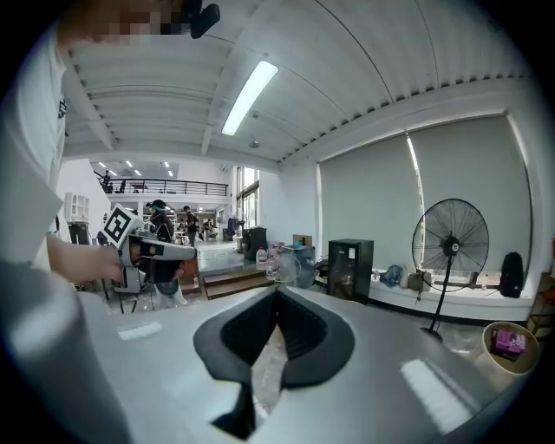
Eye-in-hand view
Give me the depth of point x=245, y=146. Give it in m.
2.439 m.
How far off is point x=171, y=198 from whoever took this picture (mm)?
5658 mm.
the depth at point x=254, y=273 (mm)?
2650 mm.
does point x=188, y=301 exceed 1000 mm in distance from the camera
Yes.
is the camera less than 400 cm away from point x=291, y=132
Yes.
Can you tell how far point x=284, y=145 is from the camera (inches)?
96.1 in.
